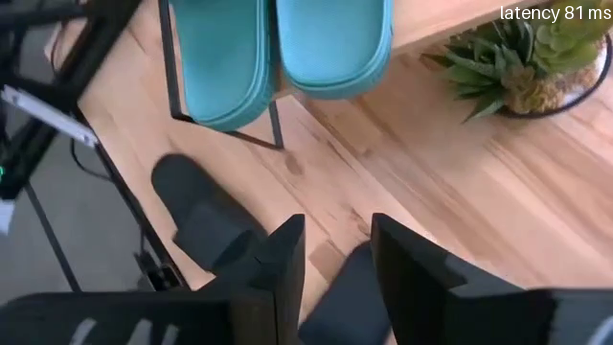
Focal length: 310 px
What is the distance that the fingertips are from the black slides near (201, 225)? 33.2 cm
